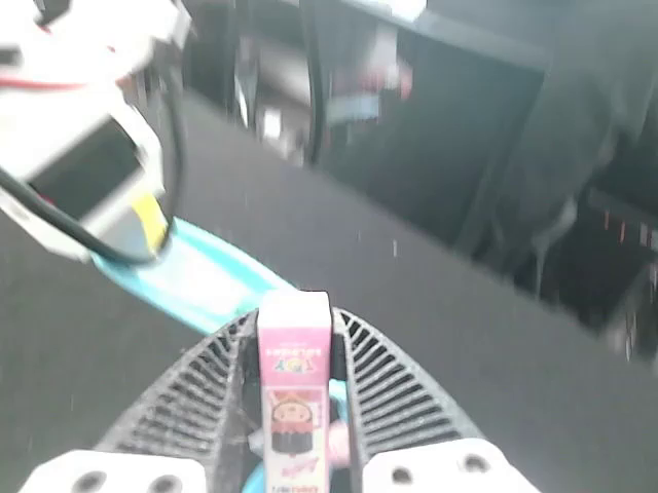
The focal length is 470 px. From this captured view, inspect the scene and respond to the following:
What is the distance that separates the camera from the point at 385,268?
46.2cm

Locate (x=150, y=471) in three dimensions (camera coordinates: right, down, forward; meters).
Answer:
(-0.026, 0.035, 0.071)

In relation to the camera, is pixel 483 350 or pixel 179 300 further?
pixel 483 350

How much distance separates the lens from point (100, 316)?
1.180ft

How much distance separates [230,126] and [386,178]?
0.257 m

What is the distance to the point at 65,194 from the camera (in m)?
0.145

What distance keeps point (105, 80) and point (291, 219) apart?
0.366m

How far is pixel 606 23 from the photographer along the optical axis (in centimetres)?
60.3

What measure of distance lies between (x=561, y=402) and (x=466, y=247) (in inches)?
17.27

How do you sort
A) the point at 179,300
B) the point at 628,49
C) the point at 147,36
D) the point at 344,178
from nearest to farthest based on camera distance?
1. the point at 147,36
2. the point at 179,300
3. the point at 628,49
4. the point at 344,178

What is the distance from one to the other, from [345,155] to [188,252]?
610 millimetres

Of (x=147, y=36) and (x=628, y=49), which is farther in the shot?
(x=628, y=49)

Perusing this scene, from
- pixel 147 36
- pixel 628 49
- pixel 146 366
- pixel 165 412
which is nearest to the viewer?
pixel 165 412

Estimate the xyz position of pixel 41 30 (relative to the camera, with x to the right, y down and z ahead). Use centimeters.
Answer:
(-7.8, -5.9, 13.0)

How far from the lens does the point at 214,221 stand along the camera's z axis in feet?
1.571

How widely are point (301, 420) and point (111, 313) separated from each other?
0.287 m

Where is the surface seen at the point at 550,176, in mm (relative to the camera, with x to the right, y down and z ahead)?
(349, -99, 719)

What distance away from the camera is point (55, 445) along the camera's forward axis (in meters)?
0.280

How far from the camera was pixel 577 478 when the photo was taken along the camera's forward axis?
318 millimetres

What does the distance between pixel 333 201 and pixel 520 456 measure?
12.56 inches

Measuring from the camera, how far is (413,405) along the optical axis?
0.304 feet

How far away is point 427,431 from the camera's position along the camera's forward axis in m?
0.083

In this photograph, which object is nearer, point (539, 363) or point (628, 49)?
point (539, 363)
